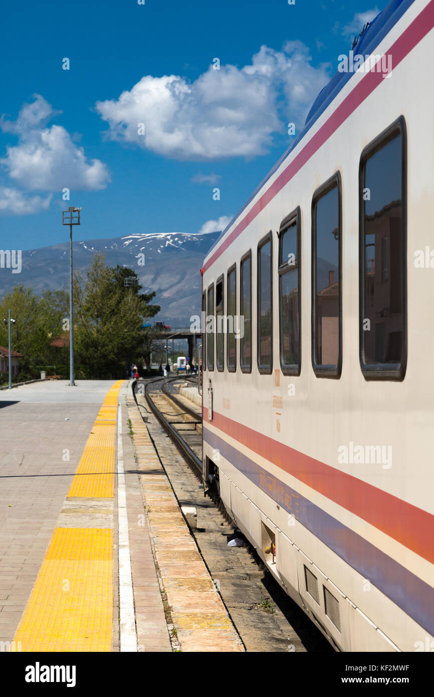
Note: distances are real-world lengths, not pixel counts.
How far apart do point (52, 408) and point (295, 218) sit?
2537cm

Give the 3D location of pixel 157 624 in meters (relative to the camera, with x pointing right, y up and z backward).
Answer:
(-0.44, -2.02, -5.74)

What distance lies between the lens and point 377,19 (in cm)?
369

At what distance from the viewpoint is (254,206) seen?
6.96 meters

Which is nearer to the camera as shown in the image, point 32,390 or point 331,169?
point 331,169

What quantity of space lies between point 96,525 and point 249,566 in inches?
71.9

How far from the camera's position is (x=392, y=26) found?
3332 mm

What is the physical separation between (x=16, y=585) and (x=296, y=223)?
395cm

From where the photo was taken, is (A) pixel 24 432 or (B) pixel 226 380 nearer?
(B) pixel 226 380

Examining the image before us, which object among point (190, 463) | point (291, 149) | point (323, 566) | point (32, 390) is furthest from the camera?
point (32, 390)

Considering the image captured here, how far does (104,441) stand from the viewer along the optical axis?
714 inches

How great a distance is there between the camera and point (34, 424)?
73.6 feet

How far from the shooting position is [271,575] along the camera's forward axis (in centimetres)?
826

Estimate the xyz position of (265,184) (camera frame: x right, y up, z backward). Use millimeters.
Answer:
(406, 1364, -6512)

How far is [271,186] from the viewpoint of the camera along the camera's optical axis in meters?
6.17

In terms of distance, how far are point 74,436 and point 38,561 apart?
1194cm

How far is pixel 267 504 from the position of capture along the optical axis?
6.25m

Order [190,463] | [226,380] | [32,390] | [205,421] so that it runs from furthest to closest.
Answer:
[32,390]
[190,463]
[205,421]
[226,380]

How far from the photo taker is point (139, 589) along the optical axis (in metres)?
6.64

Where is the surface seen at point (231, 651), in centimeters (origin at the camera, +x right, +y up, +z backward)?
(10, -198, -511)

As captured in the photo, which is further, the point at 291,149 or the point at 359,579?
the point at 291,149

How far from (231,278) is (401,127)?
539cm

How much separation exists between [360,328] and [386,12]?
144 centimetres
